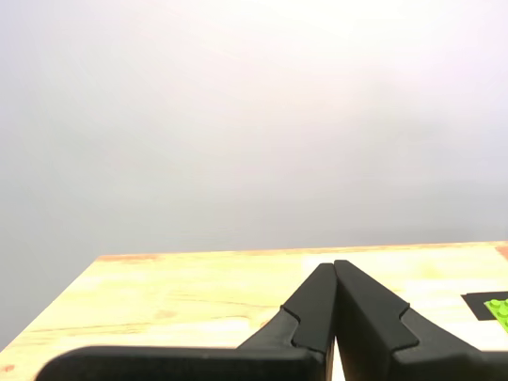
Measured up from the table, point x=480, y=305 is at 0 mm.
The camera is 251 mm above the table.
